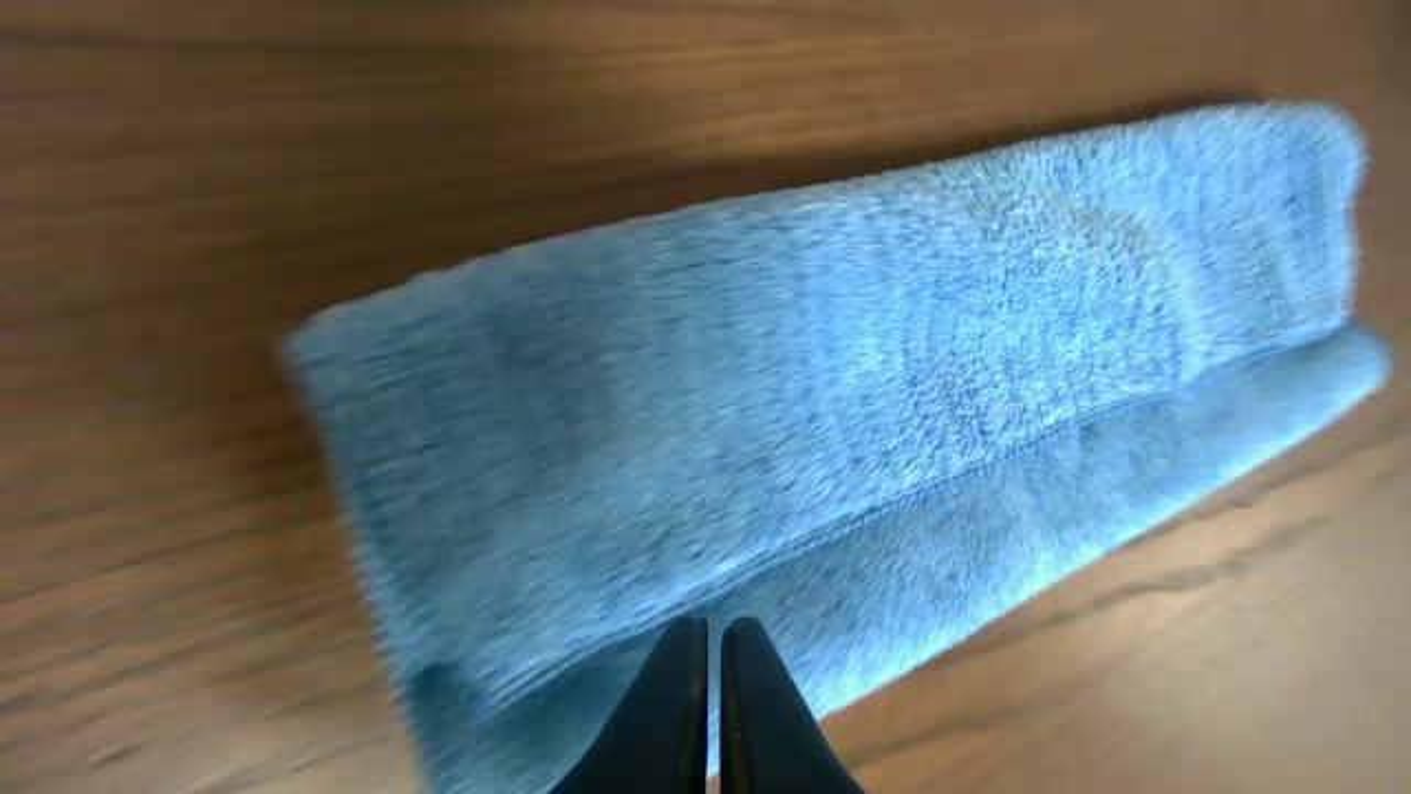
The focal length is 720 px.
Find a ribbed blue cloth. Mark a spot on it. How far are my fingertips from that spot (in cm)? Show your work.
Where the fingertips would meet: pixel (703, 651), depth ~ 9.5 cm
Ribbed blue cloth: pixel (810, 409), depth ~ 15.3 cm
Forward = object depth - fingertip depth = 15.3 - 9.5 = 5.8 cm
Right of the fingertips ~ 2.2 cm
Down from the fingertips ~ -3.1 cm
Straight-line distance = sqrt(forward**2 + right**2 + down**2) = sqrt(5.8**2 + 2.2**2 + (-3.1)**2) = 6.9 cm
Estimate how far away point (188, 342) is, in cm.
11.9
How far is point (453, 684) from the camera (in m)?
0.121
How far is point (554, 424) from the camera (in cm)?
12.9
